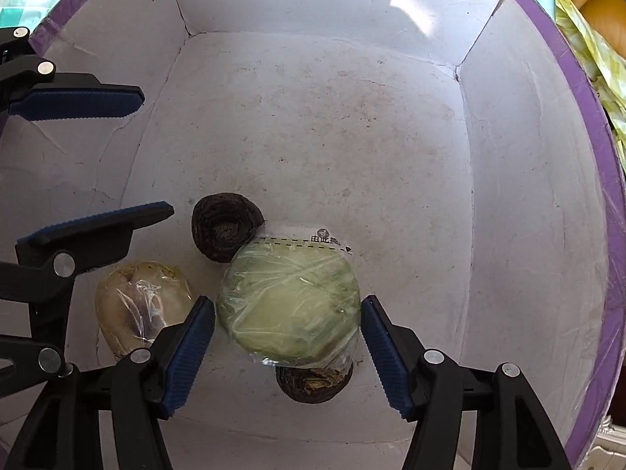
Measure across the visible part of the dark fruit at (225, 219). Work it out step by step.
Real size ≈ 3.6 cm
Endpoints: (198, 248), (246, 197)
Apparent size = √((246 - 198)² + (248 - 197)²) = 70 px
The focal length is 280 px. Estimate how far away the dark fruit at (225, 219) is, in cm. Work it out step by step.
Distance = focal length × real size / apparent size = 280 × 3.6 / 70 = 14.4 cm
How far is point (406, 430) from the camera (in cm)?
13.5
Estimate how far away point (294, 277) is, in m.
0.11
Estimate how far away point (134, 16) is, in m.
0.12
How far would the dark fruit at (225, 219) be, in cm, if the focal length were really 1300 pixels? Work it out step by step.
Distance = focal length × real size / apparent size = 1300 × 3.6 / 70 = 66.9 cm
